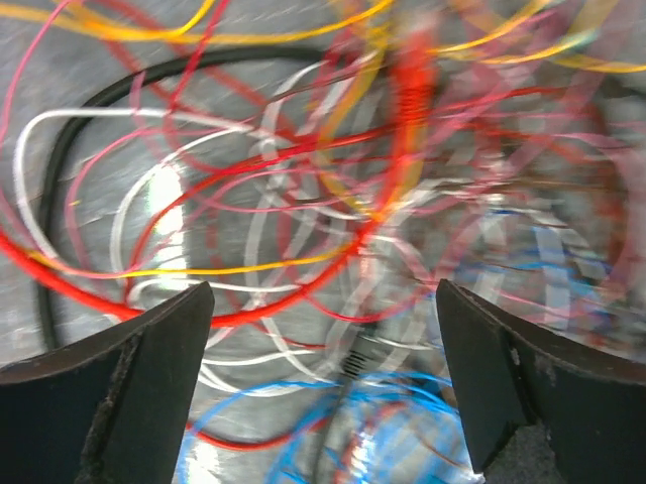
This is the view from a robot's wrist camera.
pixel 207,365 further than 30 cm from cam No.
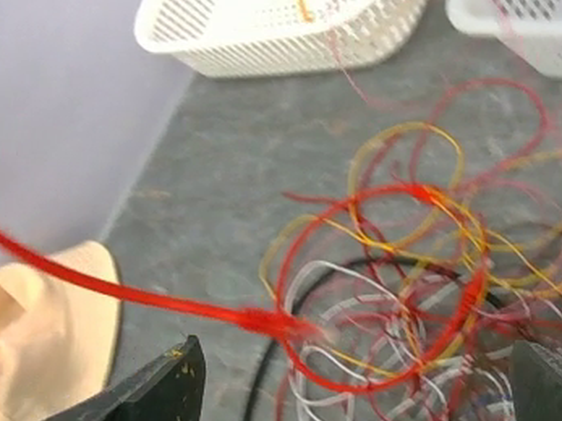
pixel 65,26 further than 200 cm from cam No.
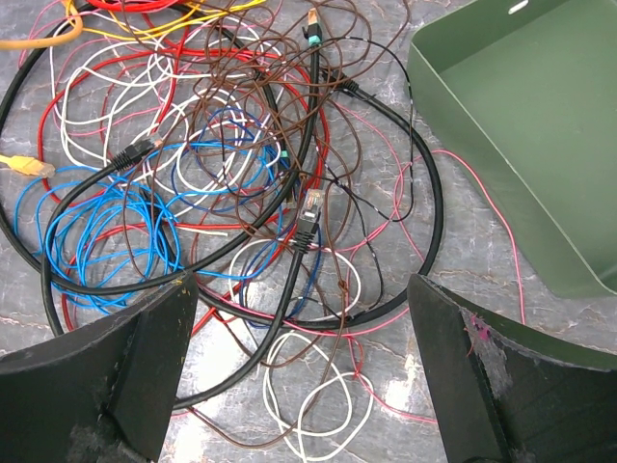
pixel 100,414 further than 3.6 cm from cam Yes.
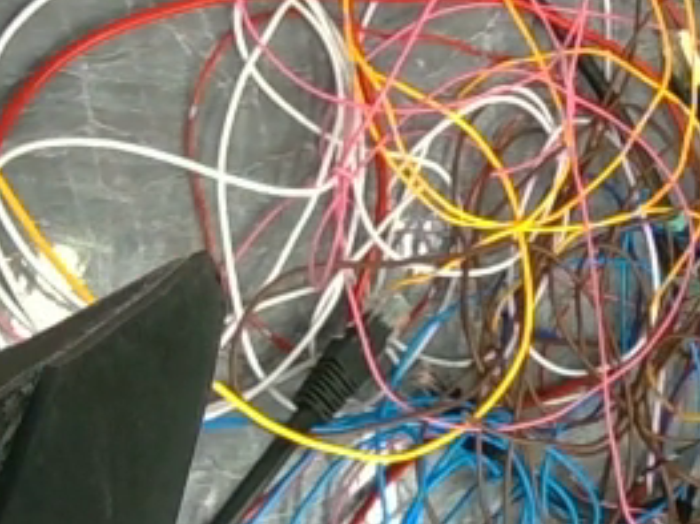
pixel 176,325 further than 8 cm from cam Yes.
